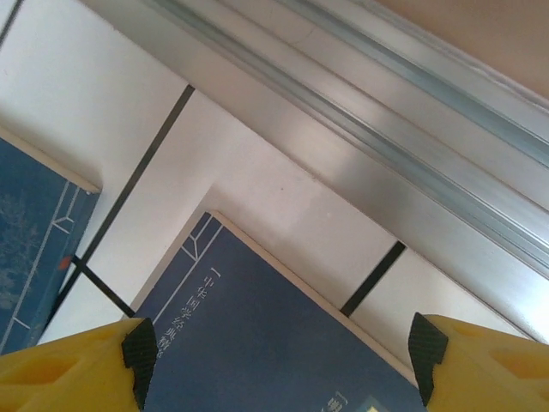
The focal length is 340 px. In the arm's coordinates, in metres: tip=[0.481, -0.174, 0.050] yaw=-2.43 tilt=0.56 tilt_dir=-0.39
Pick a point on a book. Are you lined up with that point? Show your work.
Book: at (249, 339)
Spot straight below the gripper: (302, 310)
Gap right in the picture ≈ -0.020 m
Gap up in the picture ≈ -0.011 m
Picture right, in the arm's axes = (cos(yaw), sin(yaw)) = (cos(-2.43), sin(-2.43)) = (-0.757, -0.653)
Picture up, in the arm's axes = (-sin(yaw), cos(yaw)) = (0.653, -0.757)
Move = gap right × picture right + gap up × picture up = -0.020 × (-0.757, -0.653) + (-0.011) × (0.653, -0.757) = (0.008, 0.021) m
Target = tip + move = (0.481, -0.174) + (0.008, 0.021) = (0.489, -0.153) m
Length of the move = √(0.008² + 0.021²) = 0.022 m
Lined up (within 0.02 m)? 0.022 ≥ 0.02, so no
